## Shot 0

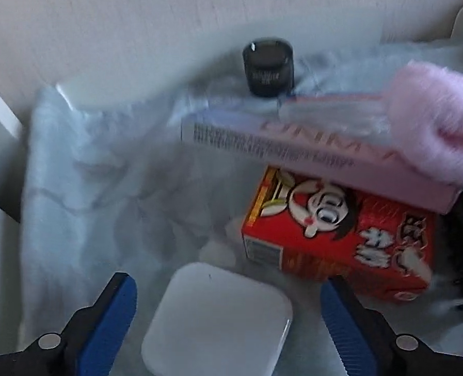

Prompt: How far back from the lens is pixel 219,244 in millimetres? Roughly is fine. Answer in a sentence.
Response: Seen from the camera, pixel 219,244 lies at a depth of 190 mm.

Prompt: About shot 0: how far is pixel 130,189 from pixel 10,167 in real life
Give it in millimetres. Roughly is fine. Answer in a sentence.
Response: Measured in 3D, the distance from pixel 10,167 to pixel 130,189 is 117 mm.

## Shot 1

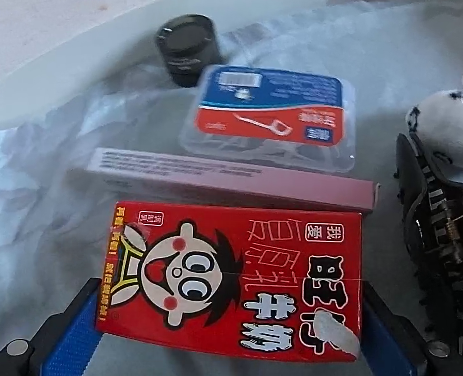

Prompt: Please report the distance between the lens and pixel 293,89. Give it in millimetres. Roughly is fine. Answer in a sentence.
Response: The camera depth at pixel 293,89 is 143 mm.

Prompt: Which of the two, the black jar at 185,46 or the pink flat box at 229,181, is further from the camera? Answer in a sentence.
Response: Between the black jar at 185,46 and the pink flat box at 229,181, the object deeper in the scene is the black jar.

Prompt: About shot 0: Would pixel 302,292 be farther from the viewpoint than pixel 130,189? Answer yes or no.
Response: no

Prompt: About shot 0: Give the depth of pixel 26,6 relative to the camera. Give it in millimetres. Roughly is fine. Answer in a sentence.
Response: In camera coordinates, pixel 26,6 has a depth of 166 mm.

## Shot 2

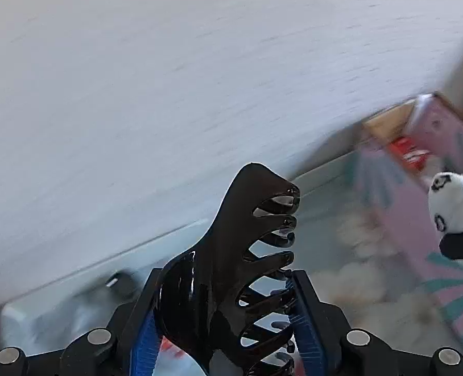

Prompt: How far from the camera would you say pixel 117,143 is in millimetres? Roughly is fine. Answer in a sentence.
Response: Pixel 117,143 has a depth from the camera of 227 mm.

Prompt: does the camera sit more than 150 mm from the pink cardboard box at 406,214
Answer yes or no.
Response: yes

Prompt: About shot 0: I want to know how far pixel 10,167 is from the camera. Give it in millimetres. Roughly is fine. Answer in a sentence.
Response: The camera is separated from pixel 10,167 by 223 mm.

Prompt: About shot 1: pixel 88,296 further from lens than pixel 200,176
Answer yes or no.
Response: no

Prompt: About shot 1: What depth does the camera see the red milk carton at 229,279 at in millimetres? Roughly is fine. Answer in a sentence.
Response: Looking through the camera, the red milk carton at 229,279 is about 96 mm away.

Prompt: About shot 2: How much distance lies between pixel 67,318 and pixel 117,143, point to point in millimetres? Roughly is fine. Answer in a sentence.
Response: The real-world distance between pixel 67,318 and pixel 117,143 is approximately 248 mm.

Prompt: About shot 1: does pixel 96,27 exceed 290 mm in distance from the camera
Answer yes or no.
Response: no

